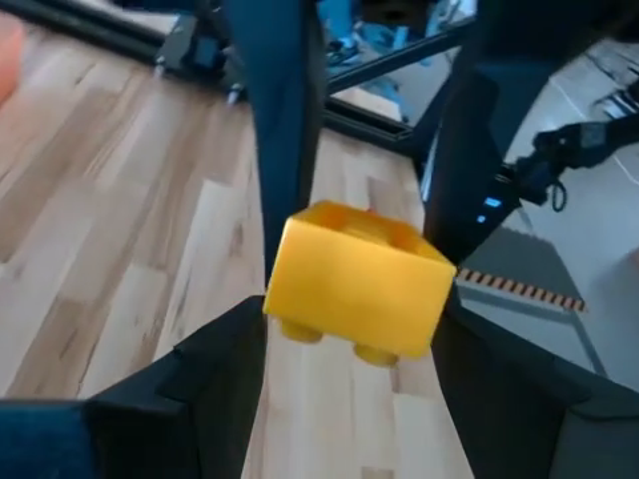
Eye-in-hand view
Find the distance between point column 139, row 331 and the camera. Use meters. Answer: Looks like 0.358 m.
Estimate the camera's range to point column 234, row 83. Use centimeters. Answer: Roughly 63.0 cm.
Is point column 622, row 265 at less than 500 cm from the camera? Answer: yes
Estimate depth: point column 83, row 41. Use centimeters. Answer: It's about 59.8 cm away.
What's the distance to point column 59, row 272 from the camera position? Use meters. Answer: 0.365 m.
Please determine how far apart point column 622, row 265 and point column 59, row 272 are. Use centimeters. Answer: Straight line: 316.6 cm.
